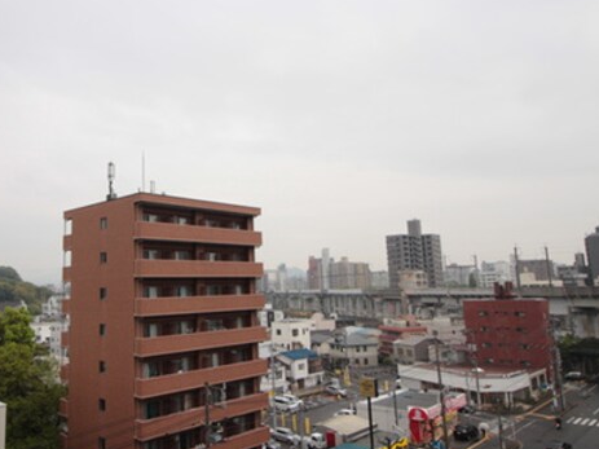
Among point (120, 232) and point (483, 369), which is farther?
point (483, 369)

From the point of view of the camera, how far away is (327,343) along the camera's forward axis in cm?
7848

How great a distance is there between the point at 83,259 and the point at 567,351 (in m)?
66.1

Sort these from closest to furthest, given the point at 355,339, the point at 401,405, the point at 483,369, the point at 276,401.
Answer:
1. the point at 401,405
2. the point at 276,401
3. the point at 483,369
4. the point at 355,339

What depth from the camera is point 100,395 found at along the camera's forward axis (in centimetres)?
2505

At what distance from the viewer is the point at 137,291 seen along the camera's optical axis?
24.3 meters

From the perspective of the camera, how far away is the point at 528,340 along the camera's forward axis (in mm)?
64068

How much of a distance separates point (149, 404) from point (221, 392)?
13.9 feet

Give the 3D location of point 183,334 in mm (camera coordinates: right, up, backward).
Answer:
(-6495, -6029, -26081)

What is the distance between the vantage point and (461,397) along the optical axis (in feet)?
170

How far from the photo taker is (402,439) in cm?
3738

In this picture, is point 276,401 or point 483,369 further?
point 483,369

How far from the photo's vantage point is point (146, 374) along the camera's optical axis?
24.3 meters

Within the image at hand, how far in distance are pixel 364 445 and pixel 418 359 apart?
42.2 metres

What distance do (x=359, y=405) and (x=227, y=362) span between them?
2646 cm

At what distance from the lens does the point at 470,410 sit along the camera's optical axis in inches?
2169

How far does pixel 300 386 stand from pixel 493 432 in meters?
23.2

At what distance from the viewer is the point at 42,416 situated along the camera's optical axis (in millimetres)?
24486

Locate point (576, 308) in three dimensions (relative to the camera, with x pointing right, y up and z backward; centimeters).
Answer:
(4026, -1260, -8445)

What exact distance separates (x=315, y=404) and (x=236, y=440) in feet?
97.5

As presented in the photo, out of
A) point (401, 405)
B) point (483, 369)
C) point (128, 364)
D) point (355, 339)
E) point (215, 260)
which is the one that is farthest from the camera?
point (355, 339)

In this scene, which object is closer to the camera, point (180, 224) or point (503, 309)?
point (180, 224)

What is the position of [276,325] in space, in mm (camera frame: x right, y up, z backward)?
(-4081, -14904, -73245)
